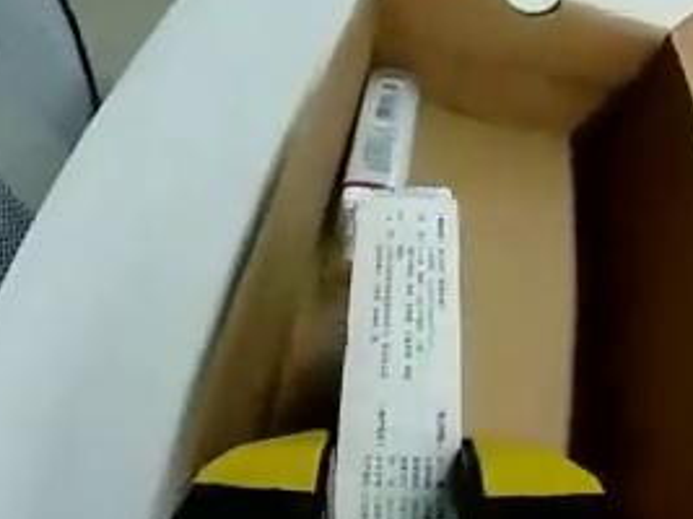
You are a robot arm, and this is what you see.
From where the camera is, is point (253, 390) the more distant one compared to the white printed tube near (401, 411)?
yep
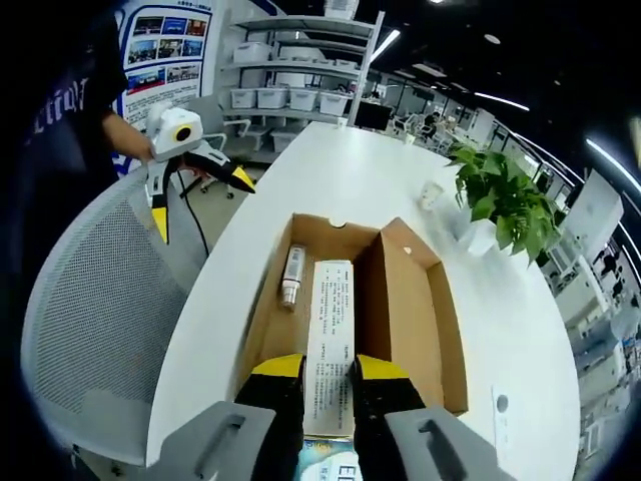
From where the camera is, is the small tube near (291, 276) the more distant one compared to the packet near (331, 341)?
yep
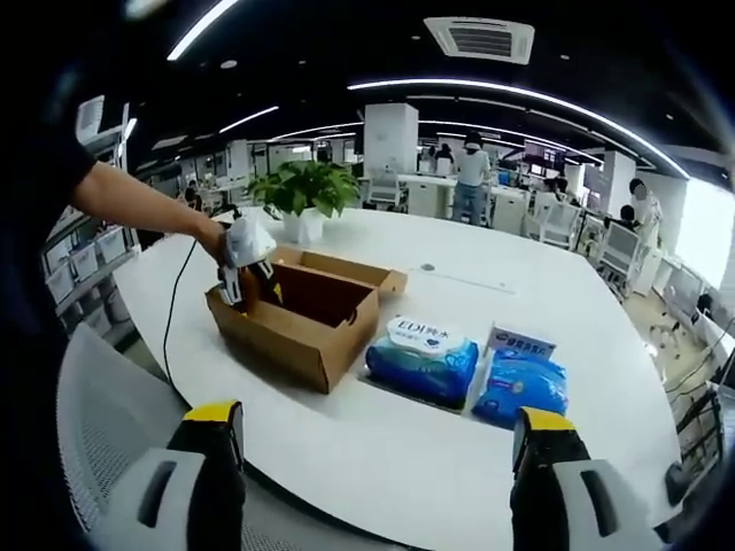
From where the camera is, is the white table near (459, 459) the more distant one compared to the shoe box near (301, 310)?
nope
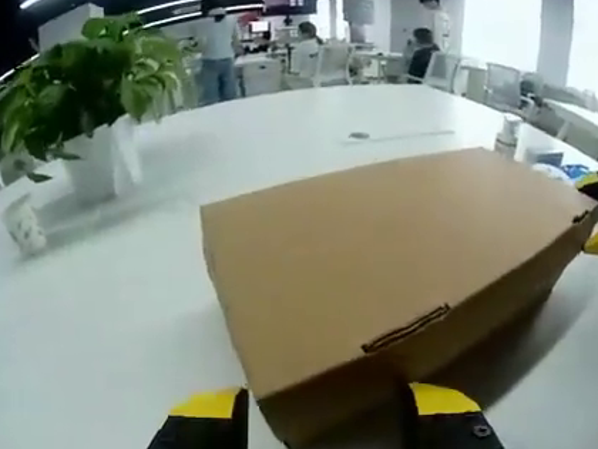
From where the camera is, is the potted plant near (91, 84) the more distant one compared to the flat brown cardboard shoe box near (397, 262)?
yep
